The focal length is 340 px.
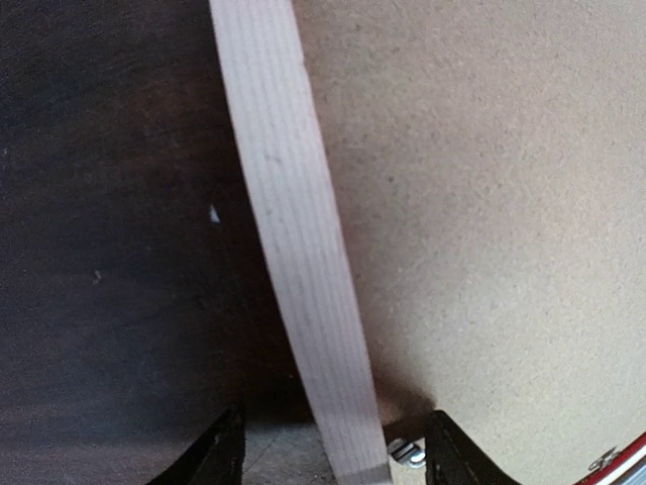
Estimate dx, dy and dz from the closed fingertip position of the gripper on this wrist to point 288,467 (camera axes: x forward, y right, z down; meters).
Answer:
(0.008, -0.016, 0.021)

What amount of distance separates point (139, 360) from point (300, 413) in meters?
0.051

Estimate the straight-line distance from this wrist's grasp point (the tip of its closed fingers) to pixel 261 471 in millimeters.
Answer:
35

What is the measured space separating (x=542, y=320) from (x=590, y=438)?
97 millimetres

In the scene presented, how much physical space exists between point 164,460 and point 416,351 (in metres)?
0.095

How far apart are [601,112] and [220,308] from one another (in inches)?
5.44

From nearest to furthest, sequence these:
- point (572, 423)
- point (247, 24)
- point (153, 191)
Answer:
point (247, 24), point (153, 191), point (572, 423)

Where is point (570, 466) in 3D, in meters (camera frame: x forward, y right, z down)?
(0.125, 0.127, 0.113)

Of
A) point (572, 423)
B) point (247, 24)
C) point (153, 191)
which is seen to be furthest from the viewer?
point (572, 423)

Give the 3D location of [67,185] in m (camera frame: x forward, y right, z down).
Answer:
(0.071, -0.071, -0.018)

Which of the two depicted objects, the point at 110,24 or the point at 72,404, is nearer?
the point at 110,24

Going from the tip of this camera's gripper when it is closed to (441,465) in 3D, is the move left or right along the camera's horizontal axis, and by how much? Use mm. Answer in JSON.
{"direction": "right", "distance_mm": 29}

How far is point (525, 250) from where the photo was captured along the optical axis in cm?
9.2

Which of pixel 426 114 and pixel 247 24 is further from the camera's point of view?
pixel 426 114

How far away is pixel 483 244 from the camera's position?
8.9cm

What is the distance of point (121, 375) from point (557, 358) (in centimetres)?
14.9

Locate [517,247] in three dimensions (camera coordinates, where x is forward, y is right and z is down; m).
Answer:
(0.091, 0.056, -0.002)

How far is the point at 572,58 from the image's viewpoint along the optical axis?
0.080 m

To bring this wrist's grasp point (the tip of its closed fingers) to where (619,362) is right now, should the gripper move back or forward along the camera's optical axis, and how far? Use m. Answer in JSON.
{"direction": "forward", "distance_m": 0.019}

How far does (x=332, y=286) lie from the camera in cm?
6.8

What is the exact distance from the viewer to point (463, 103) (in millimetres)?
79

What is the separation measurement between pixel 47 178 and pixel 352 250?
86 mm

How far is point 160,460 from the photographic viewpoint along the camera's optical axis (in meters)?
0.094

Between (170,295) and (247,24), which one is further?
(170,295)

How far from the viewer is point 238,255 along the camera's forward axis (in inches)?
3.24

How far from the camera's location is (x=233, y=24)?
5.4 cm

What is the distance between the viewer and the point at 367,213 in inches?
3.25
